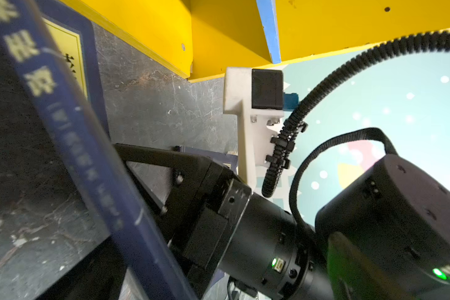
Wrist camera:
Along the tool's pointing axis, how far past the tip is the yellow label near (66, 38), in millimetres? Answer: 99
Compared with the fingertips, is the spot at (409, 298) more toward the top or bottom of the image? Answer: bottom
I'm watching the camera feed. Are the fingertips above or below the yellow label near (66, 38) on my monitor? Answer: below
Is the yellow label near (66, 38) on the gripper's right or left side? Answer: left
